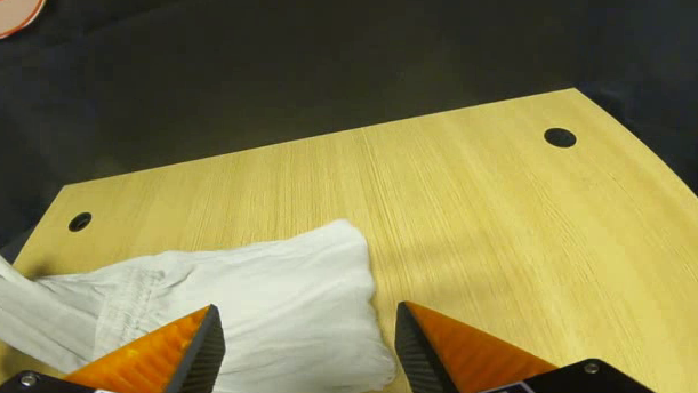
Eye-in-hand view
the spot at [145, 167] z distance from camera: 0.608 m
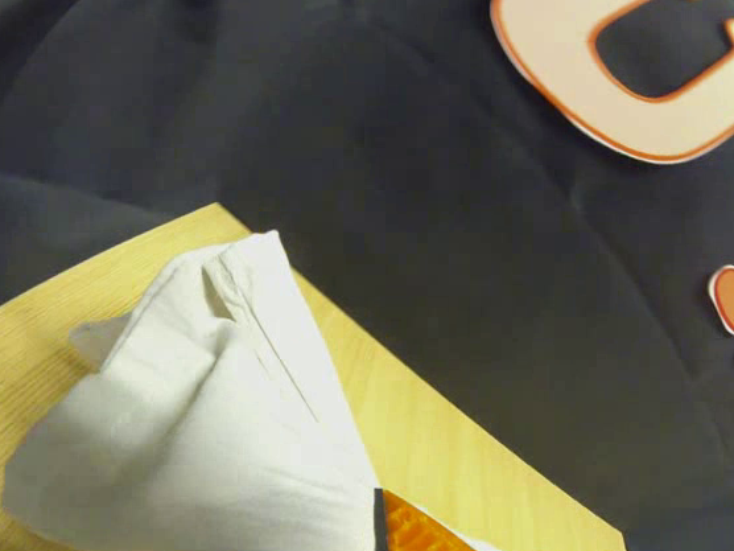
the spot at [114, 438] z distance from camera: 0.120 m
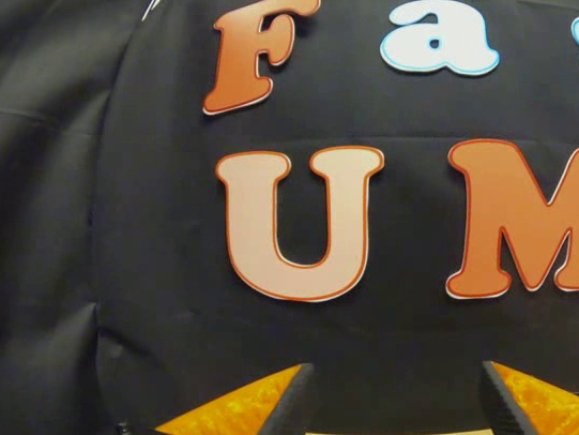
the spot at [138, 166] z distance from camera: 0.621 m
